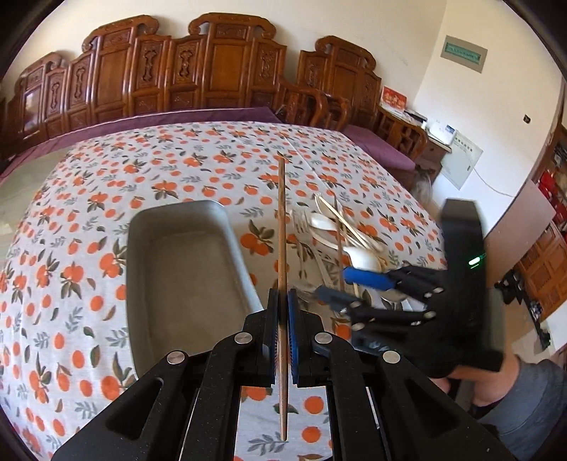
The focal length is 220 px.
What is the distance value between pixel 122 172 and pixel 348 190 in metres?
0.49

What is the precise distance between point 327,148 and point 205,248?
502mm

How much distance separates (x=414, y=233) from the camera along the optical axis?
0.42m

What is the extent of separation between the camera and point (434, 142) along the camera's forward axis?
1.22 meters

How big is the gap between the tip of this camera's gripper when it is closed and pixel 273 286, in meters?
0.13

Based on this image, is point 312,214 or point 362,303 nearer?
point 362,303

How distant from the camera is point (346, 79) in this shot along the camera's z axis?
118.2 centimetres

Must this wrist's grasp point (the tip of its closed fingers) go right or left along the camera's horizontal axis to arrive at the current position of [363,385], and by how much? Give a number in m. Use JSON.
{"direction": "right", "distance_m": 0.025}

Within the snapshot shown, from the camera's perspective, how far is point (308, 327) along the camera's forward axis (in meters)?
0.09

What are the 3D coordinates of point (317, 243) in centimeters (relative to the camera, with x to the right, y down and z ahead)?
(5.2, 0.3, 32.9)

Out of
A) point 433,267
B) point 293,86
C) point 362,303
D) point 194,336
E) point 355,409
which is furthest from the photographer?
point 293,86

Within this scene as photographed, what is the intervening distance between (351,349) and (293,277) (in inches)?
8.08

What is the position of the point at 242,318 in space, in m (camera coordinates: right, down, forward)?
(-0.044, 0.084, 0.224)

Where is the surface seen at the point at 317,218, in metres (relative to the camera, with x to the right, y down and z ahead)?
(0.055, -0.036, 0.344)

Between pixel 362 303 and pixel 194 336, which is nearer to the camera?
pixel 362 303

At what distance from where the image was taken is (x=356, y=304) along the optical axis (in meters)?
0.17

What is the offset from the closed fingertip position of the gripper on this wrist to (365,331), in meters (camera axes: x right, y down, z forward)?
(0.057, 0.027, 0.003)

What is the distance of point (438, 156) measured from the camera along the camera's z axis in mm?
1340

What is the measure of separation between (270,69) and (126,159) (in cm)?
109.4

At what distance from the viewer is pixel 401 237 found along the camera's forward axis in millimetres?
391

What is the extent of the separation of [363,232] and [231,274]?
0.791 ft

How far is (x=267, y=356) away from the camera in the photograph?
0.07m

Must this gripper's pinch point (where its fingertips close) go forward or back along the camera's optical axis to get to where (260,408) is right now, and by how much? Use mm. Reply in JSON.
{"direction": "forward", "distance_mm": 32}

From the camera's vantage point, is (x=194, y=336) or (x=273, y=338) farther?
(x=194, y=336)

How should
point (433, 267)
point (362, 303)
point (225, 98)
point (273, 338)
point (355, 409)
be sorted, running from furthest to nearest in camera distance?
point (225, 98)
point (433, 267)
point (362, 303)
point (273, 338)
point (355, 409)

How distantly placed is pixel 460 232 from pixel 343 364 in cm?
8.9

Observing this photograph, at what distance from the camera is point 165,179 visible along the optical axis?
0.35 metres
